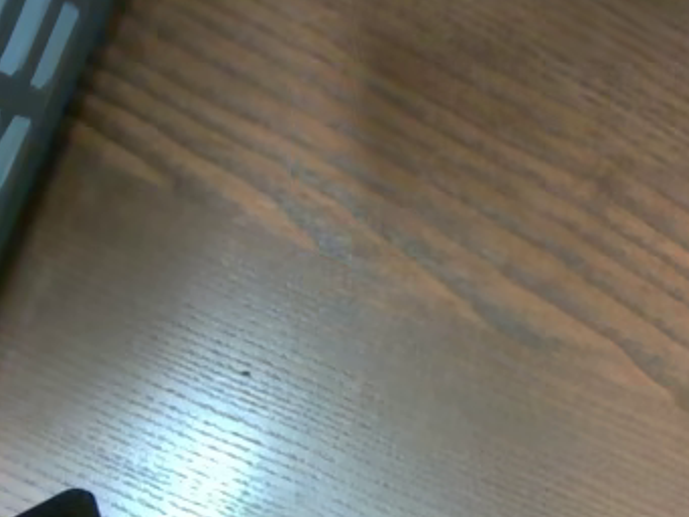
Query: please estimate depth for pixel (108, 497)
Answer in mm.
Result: It's roughly 268 mm from the lens.
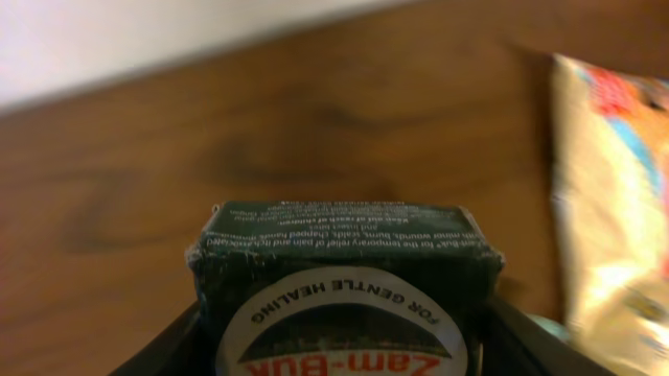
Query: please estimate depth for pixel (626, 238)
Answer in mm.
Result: It's roughly 195 mm from the lens.
